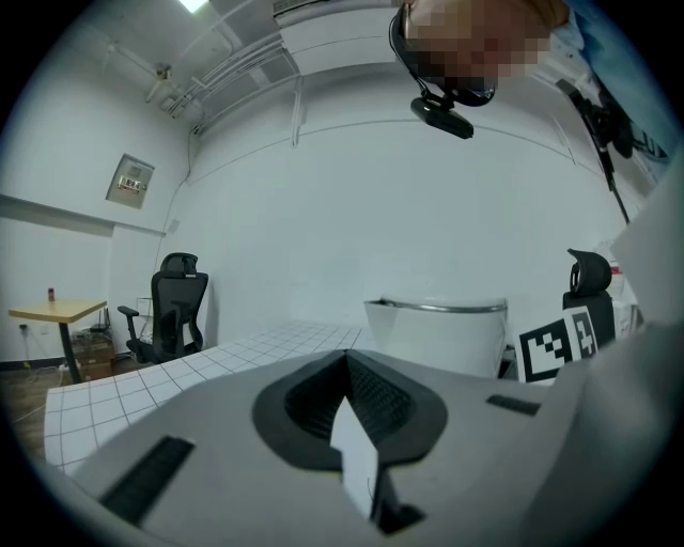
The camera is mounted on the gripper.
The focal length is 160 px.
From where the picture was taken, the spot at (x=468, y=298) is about 72 centimetres away.
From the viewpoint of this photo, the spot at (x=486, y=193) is 71 centimetres away.
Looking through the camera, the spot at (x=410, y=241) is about 81 centimetres away.
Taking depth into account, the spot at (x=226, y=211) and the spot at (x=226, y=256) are 40 centimetres apart.
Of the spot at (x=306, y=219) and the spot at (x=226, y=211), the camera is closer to the spot at (x=306, y=219).
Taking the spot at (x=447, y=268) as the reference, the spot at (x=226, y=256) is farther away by 34 centimetres.
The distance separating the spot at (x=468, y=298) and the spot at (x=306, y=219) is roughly 103 centimetres.
